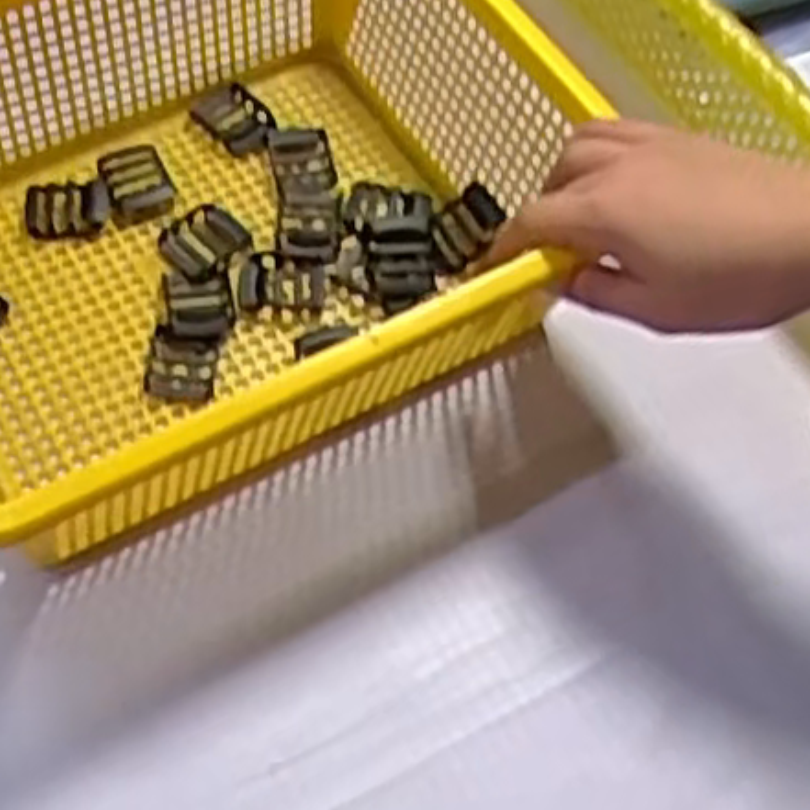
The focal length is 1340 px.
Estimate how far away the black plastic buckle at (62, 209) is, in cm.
61.1
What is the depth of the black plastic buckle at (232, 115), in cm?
64.4
